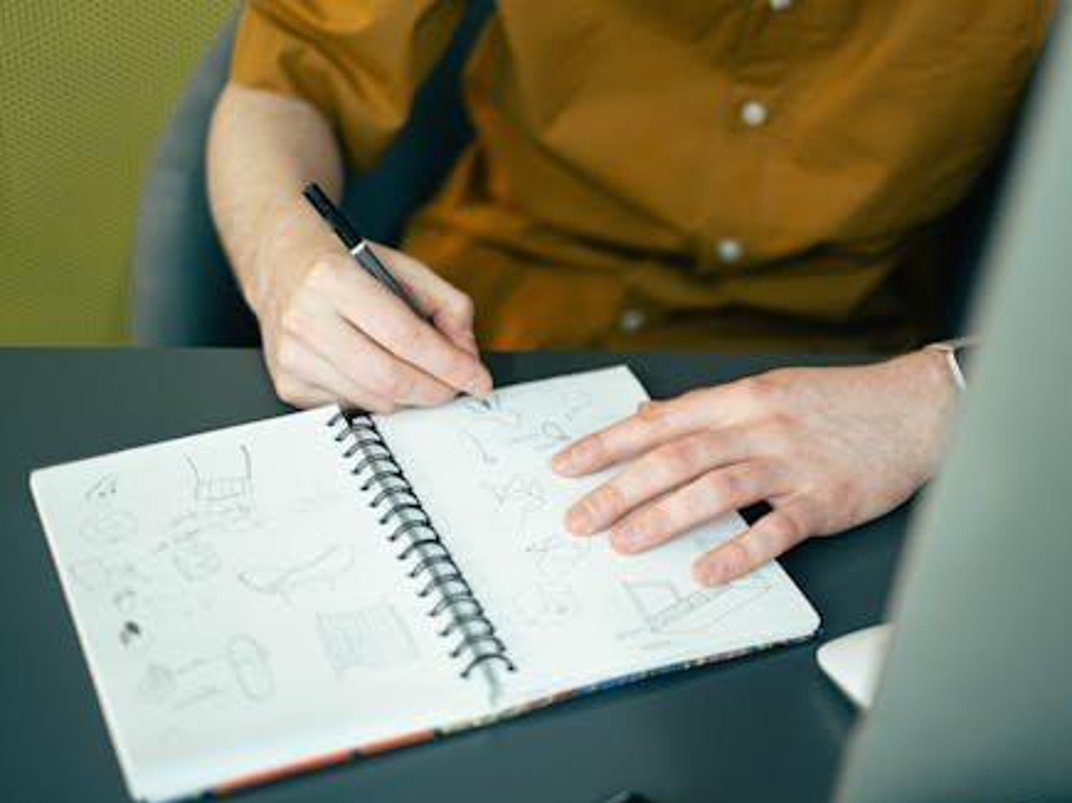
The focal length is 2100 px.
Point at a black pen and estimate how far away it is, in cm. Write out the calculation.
Pixel: (358, 245)
Edges: (306, 185), (425, 321)
Apparent size = sqrt((425 - 306)^2 + (321 - 185)^2) = 181 px
Actual size ≈ 8.5 cm
Depth = focal length * actual size / apparent size = 2100 * 8.5 / 181 = 98.6 cm
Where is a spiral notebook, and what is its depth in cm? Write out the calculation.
Pixel: (373, 582)
Edges: (70, 604), (772, 567)
Apparent size = sqrt((772 - 70)^2 + (604 - 567)^2) = 703 px
Actual size ≈ 28.9 cm
Depth = focal length * actual size / apparent size = 2100 * 28.9 / 703 = 86.3 cm
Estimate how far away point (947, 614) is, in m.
0.644
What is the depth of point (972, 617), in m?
0.647
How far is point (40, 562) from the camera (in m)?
0.870
